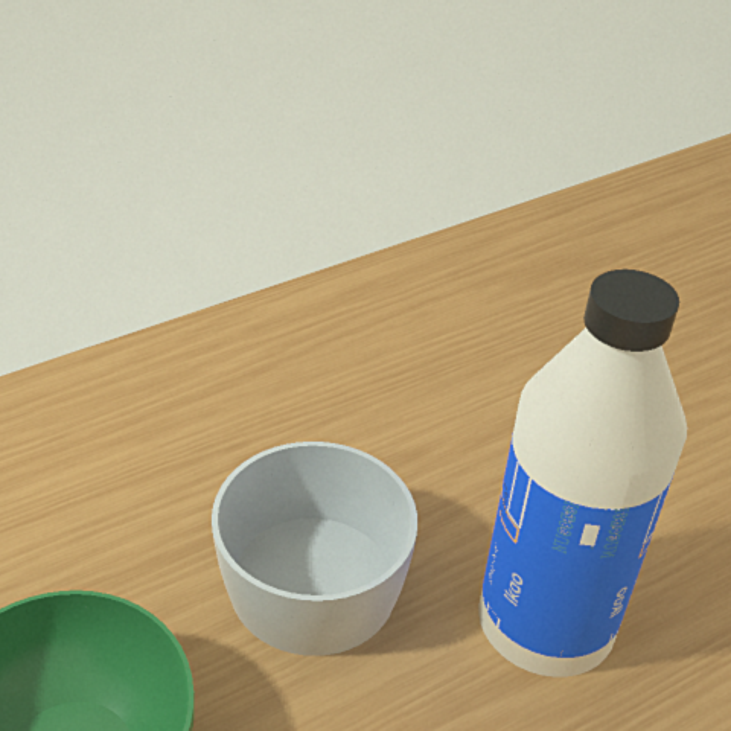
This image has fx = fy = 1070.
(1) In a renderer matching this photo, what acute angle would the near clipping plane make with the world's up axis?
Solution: About 42 degrees
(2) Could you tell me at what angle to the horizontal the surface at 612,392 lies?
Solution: About 64 degrees
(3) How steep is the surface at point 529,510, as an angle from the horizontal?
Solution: About 90 degrees
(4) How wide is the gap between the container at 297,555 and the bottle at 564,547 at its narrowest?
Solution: About 0.033m
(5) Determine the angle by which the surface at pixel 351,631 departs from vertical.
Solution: About 8 degrees
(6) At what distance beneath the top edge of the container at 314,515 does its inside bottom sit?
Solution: About 0.047m
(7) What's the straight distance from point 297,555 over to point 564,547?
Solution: About 0.147m
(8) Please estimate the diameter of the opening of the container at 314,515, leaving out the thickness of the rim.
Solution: About 0.087m
